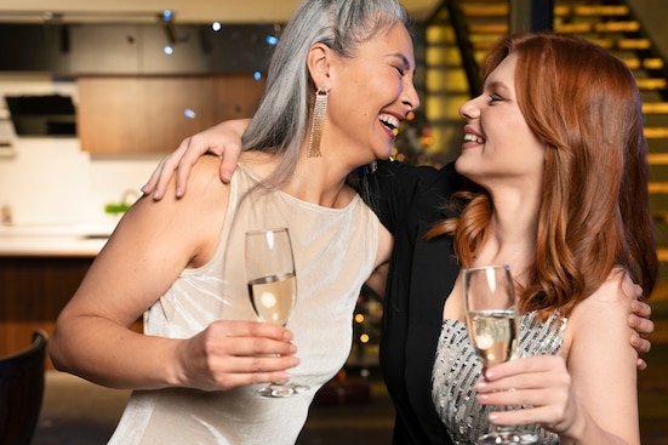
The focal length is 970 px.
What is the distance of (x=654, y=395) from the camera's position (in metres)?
5.98

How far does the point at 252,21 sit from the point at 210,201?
7.62 m

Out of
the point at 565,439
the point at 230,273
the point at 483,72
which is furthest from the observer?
the point at 483,72

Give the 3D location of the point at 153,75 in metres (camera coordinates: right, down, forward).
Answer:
(-1.64, -1.33, 8.78)

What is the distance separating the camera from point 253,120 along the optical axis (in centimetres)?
200

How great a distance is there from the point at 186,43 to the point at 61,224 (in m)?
2.15

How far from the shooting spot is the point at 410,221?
6.89ft

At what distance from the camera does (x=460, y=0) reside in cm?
849

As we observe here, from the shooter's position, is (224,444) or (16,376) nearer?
(224,444)

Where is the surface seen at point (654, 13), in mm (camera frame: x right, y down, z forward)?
(2405, -1567, 7245)

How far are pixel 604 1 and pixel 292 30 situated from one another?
20.8 feet

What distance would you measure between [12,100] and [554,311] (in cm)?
800

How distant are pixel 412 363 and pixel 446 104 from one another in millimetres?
7577

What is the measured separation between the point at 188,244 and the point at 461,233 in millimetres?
607

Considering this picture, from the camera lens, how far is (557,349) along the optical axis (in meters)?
1.79

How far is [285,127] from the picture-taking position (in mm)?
1963

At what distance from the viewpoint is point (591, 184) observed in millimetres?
1837

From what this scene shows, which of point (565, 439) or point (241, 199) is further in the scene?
point (241, 199)

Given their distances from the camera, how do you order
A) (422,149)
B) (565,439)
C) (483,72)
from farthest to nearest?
(422,149), (483,72), (565,439)

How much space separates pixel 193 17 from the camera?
355 inches

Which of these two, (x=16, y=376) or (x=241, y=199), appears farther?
(x=16, y=376)

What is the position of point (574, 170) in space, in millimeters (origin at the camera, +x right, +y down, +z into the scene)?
(459, -100, 1846)

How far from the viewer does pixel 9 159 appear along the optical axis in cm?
931
